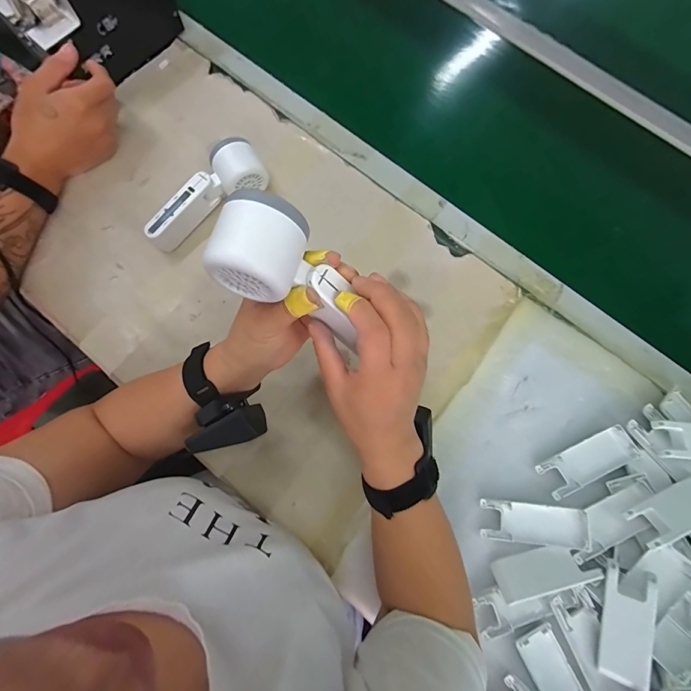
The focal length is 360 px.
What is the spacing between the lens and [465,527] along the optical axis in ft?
1.28

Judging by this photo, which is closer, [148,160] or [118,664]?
[118,664]

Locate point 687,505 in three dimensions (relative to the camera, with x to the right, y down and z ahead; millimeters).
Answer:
(331, 155, 354)

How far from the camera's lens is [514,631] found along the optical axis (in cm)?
35.6

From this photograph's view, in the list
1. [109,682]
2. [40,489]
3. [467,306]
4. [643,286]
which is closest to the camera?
[109,682]

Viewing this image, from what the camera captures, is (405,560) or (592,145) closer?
(405,560)

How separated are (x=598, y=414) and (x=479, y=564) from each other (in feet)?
0.69

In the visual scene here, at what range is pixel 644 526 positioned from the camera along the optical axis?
0.36 metres

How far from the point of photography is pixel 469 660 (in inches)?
10.61

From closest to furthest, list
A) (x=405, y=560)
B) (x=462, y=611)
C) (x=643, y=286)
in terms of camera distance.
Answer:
(x=462, y=611) < (x=405, y=560) < (x=643, y=286)

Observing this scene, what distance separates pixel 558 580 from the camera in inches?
14.06

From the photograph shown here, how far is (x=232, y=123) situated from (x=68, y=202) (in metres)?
0.24

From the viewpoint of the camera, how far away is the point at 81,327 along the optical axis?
0.44 metres

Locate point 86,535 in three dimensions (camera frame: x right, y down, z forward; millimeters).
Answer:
(-167, 122, 235)

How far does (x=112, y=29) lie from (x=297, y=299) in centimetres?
50.0

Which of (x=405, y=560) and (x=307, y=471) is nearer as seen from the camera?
(x=405, y=560)

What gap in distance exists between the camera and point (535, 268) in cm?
46.8

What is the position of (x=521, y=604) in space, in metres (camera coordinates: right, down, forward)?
(0.172, 0.253, 0.356)

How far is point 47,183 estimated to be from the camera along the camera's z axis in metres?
0.45

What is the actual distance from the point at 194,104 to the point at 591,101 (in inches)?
22.94

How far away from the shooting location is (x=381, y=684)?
0.23 m

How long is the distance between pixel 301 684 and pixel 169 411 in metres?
0.23

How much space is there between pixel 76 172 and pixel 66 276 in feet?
0.46
